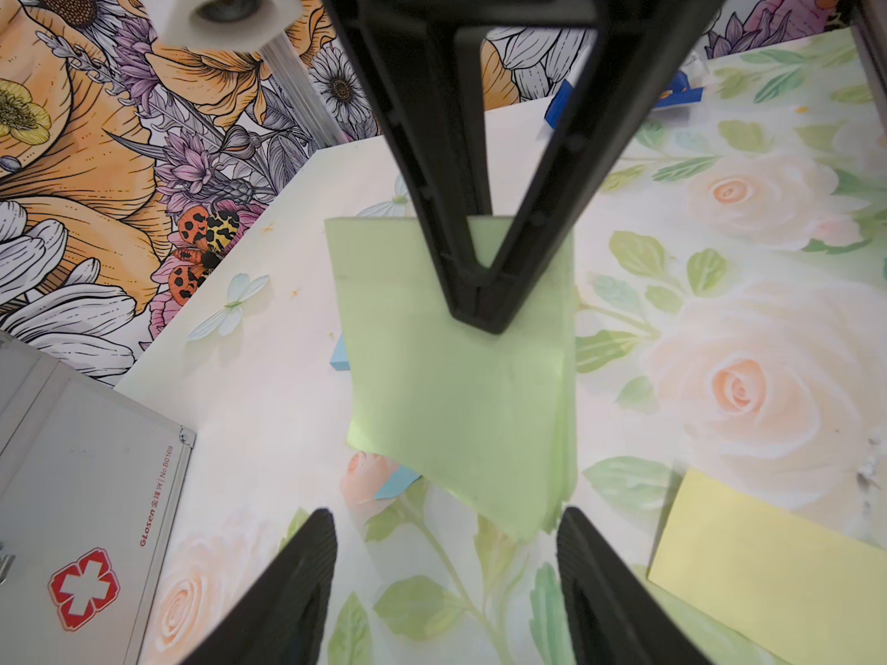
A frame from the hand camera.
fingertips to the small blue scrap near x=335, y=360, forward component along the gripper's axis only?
About 21.7 centimeters, forward only.
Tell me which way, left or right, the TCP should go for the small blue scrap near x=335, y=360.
That's left.
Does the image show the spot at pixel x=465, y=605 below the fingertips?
Yes.
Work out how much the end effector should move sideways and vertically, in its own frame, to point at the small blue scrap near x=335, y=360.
Move the gripper 10.0 centimeters to the left and 9.5 centimeters down.
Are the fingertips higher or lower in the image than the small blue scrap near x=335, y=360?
In the image, the fingertips appear lower than the small blue scrap near x=335, y=360.
